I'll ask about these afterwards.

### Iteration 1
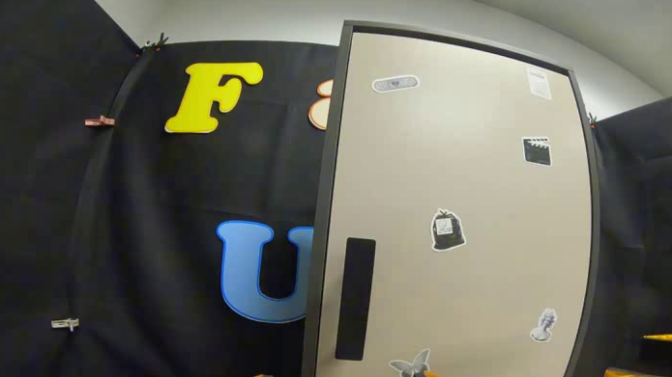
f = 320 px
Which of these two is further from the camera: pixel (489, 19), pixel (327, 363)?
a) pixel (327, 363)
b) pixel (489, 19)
b

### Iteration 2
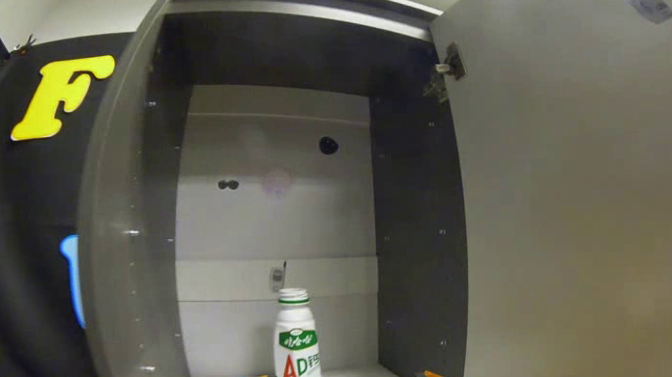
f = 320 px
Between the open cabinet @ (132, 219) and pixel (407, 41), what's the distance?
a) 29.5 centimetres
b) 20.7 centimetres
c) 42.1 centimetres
c
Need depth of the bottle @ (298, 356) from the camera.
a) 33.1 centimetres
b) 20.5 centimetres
a
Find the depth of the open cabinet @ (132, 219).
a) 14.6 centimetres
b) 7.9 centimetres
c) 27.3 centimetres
c
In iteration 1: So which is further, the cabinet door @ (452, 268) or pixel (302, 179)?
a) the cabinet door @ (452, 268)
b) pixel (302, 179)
b
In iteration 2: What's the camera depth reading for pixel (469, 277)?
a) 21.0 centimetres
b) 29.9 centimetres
b
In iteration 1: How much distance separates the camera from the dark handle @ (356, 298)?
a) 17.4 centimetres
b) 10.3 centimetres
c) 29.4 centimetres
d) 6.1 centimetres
c
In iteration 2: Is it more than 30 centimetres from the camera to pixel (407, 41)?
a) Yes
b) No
a
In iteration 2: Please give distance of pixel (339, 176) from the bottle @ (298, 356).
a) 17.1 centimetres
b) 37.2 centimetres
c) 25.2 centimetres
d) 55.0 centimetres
b
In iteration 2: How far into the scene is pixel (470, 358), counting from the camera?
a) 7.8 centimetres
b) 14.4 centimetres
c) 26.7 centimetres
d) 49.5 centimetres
c
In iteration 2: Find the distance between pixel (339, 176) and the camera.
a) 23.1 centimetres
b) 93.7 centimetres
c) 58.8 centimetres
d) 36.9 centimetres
c
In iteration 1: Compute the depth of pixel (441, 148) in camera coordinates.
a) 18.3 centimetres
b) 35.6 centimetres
b
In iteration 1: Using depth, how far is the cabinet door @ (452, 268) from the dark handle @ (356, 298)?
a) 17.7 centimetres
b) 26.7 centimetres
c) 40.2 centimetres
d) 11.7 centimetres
d
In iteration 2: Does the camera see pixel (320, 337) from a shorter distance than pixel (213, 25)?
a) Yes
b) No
b
